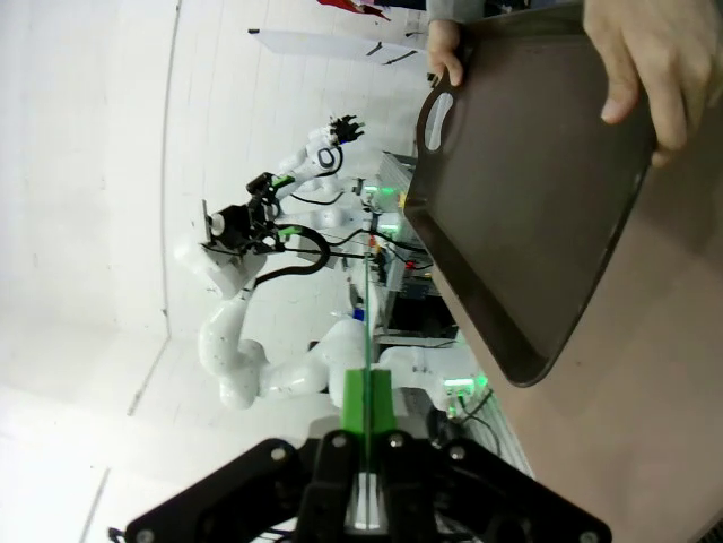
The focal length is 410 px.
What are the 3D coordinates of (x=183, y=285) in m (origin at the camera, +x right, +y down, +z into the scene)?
(-1.590, 0.036, 3.380)

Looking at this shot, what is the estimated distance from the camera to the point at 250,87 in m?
2.696

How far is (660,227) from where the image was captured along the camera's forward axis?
1.165 ft

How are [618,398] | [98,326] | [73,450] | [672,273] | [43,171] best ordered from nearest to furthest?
[672,273] → [618,398] → [73,450] → [43,171] → [98,326]

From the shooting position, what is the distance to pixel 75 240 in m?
3.035

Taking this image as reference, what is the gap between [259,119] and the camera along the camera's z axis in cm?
281.7

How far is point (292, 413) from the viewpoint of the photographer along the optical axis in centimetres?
315.0

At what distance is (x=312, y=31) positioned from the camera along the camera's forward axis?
2547mm

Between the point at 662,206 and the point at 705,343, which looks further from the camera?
the point at 662,206

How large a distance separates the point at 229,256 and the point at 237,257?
0.088ft

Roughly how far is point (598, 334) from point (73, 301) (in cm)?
424.7

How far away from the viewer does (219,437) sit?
2780 millimetres

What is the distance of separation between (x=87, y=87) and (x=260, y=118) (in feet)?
5.057

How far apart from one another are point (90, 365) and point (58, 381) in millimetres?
363

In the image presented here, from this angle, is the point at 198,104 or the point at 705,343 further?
the point at 198,104

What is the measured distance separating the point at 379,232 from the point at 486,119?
1.593 metres

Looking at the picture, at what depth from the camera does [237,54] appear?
2.571 m

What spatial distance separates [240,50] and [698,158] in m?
3.022

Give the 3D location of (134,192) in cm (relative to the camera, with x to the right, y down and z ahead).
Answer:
(-187.7, -73.4, 293.7)

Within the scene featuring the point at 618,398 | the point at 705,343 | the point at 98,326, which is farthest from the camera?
the point at 98,326

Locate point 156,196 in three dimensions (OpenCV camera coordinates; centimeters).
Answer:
(-168.1, -69.8, 297.7)

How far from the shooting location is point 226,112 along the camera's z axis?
9.054ft

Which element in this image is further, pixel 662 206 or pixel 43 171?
pixel 43 171
